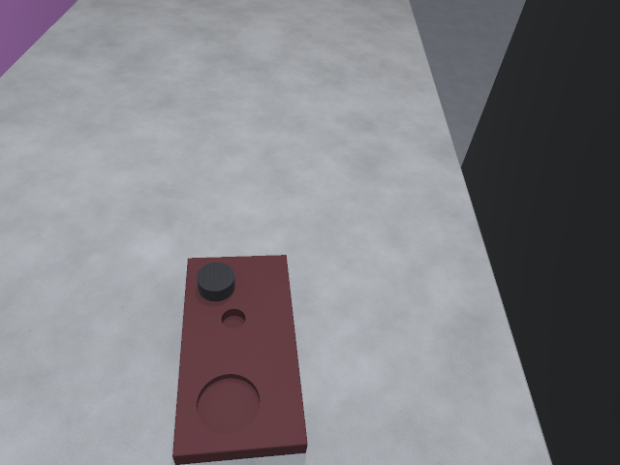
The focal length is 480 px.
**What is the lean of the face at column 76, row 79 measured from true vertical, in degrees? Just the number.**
90

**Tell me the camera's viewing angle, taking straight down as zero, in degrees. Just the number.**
45

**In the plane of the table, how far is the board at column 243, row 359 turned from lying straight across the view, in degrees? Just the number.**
83

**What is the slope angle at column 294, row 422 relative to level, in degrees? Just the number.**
0

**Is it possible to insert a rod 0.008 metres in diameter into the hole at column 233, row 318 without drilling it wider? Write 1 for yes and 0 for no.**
1

